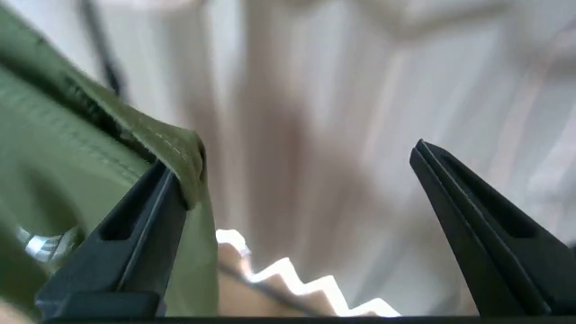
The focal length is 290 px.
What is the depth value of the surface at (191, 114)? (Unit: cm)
59.5 cm

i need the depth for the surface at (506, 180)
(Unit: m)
0.503 m

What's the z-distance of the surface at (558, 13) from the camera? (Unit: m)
0.347 m

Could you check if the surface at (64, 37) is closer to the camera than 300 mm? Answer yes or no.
No

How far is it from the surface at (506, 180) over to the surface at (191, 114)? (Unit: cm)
59.8 cm

